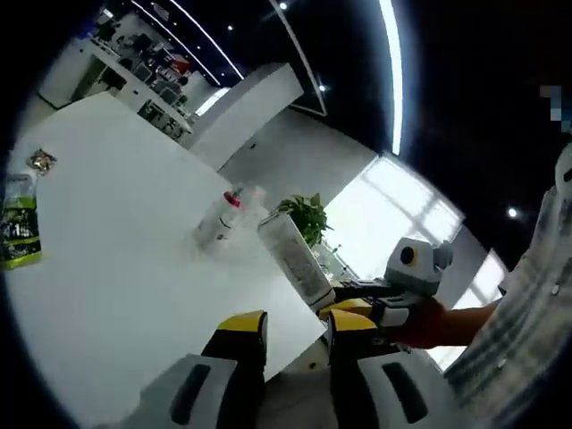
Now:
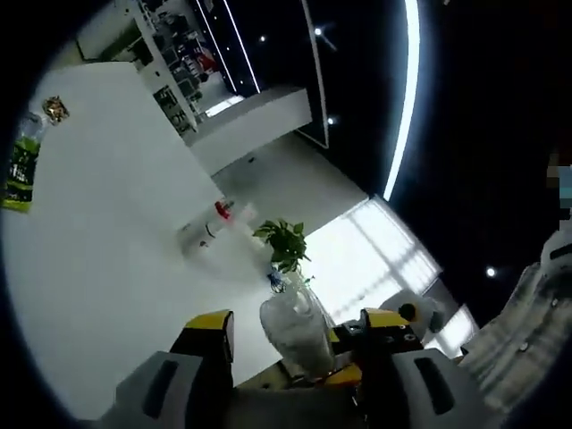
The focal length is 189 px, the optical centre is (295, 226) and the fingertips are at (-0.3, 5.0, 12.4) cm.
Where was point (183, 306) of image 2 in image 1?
[209, 303]
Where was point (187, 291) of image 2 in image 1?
[211, 288]
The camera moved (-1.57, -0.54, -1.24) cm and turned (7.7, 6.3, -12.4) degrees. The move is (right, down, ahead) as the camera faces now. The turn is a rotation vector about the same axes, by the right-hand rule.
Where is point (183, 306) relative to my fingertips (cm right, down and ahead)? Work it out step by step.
In image 1: (209, 303)
Lens distortion: too large to triangulate
Estimated depth ≈ 25.3 cm
Right of the camera ≈ -18.4 cm
Down from the camera ≈ 13.2 cm
Offset = (right, down, depth) − fingertips = (-18.4, 13.2, 25.3) − (-0.3, 5.0, 12.4) = (-18.1, 8.2, 12.9) cm
Between the fingers? no
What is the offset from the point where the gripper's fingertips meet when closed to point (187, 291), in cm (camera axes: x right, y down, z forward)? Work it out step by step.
In image 1: (211, 288)
Lens distortion: too large to triangulate
Estimated depth ≈ 29.0 cm
Right of the camera ≈ -19.7 cm
Down from the camera ≈ 11.9 cm
Offset = (right, down, depth) − fingertips = (-19.7, 11.9, 29.0) − (-0.3, 5.0, 12.4) = (-19.4, 6.9, 16.6) cm
Between the fingers? no
